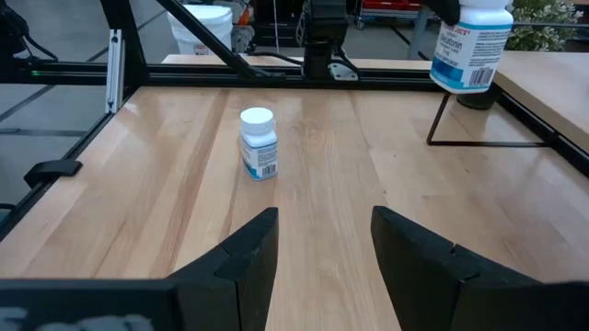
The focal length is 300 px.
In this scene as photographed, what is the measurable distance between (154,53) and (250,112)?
2.837m

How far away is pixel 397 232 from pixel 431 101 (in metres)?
0.576

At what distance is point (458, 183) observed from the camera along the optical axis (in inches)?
15.74

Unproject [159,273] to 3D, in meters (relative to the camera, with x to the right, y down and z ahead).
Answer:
(-0.131, 0.102, 0.284)

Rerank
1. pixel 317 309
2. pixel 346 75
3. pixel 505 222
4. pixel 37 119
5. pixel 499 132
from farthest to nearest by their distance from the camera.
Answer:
pixel 37 119 → pixel 346 75 → pixel 499 132 → pixel 505 222 → pixel 317 309

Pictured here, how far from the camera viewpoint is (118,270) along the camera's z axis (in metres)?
0.284

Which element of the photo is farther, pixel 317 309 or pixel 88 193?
pixel 88 193

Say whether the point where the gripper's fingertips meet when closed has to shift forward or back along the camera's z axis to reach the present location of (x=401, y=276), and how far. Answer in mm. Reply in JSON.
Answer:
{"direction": "back", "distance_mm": 27}

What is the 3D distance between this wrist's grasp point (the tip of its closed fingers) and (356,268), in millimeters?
210

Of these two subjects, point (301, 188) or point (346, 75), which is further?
point (346, 75)

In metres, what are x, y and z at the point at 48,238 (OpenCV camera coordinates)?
(-0.261, 0.075, 0.310)

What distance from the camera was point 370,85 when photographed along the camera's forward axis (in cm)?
60.9

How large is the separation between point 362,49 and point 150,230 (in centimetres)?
321.3

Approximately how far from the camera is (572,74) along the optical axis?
0.323 metres

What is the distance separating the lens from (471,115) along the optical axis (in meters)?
0.550

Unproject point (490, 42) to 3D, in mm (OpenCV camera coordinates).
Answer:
(153, -98, 233)

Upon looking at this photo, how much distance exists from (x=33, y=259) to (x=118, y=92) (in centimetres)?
32.9

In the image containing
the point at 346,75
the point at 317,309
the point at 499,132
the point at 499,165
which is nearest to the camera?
the point at 317,309

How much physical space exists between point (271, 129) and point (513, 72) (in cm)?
27.8

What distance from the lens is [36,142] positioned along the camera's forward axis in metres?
1.797

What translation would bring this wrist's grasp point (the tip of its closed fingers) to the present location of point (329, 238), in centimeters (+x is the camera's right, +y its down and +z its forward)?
(2.6, 5.9, 21.4)

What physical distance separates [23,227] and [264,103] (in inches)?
15.09

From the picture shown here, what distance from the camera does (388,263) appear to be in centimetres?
9.0

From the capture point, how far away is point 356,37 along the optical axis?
3484 millimetres

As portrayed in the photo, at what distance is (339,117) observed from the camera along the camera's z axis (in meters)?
0.528

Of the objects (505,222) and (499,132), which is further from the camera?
(499,132)

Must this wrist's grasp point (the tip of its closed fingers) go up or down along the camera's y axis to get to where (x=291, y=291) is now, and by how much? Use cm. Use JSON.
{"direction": "down", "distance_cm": 9.7}
